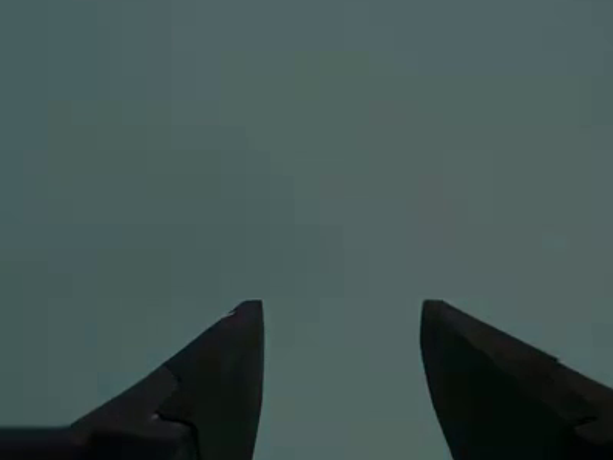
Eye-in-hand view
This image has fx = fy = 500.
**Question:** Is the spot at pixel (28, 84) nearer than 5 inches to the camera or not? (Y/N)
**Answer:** N.

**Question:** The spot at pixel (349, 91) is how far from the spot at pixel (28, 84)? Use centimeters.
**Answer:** 12.1 centimeters.

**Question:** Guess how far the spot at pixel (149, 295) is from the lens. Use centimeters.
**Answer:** 19.2 centimeters.

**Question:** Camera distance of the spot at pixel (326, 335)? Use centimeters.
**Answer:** 21.0 centimeters.

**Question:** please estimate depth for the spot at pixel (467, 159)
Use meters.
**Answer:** 0.220 meters.

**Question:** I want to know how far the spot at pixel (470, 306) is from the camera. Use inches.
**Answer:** 8.8 inches.

